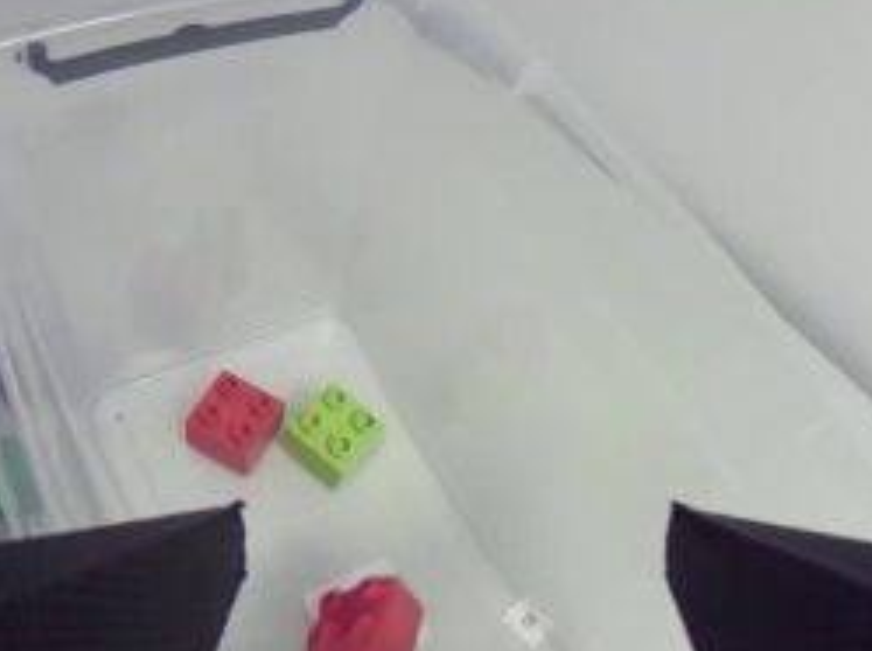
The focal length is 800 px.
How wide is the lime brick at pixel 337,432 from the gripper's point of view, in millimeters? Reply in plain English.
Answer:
Width-wise, the lime brick at pixel 337,432 comes in at 37 millimeters.
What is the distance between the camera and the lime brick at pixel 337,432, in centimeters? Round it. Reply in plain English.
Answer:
The distance from the camera to the lime brick at pixel 337,432 is 33 centimeters.
